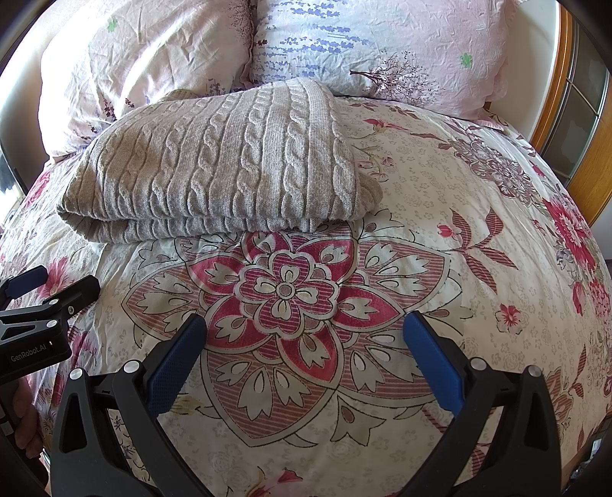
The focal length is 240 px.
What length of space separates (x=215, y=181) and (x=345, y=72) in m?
0.267

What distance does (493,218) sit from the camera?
5.99 inches

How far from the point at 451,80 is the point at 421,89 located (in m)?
0.051

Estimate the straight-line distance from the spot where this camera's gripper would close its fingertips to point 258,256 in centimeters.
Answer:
4.3

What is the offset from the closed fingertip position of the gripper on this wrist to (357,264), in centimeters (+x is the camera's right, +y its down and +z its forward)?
(2.9, -2.7, 0.5)

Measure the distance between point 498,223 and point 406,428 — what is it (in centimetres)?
17.3

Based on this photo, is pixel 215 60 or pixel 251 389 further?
pixel 215 60

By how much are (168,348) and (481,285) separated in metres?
0.172

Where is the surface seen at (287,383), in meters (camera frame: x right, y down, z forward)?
(-0.008, 0.063, 0.095)

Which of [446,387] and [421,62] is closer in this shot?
[446,387]

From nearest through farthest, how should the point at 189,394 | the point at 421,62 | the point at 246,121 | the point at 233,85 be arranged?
the point at 189,394
the point at 246,121
the point at 421,62
the point at 233,85

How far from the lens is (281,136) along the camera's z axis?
0.133 metres

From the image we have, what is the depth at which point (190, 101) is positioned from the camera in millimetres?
177

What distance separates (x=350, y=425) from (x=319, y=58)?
1.220ft

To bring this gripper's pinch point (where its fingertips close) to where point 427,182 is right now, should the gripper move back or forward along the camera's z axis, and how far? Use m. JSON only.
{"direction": "forward", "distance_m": 0.049}

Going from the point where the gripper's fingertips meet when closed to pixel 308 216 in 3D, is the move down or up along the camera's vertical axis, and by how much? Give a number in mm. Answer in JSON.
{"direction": "up", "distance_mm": 53}

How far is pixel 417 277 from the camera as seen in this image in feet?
0.415

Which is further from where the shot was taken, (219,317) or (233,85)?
(233,85)

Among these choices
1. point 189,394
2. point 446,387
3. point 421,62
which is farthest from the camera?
point 421,62

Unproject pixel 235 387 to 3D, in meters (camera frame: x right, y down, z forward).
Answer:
(-0.033, 0.066, 0.093)

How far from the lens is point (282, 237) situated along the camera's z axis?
147 millimetres

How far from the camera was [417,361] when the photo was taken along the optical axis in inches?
3.47

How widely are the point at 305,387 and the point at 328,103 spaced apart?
0.612ft

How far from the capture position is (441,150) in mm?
215

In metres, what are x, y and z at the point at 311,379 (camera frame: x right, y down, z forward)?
(0.003, 0.061, 0.097)

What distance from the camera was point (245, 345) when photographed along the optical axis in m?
0.106

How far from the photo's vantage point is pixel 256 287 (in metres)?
0.125
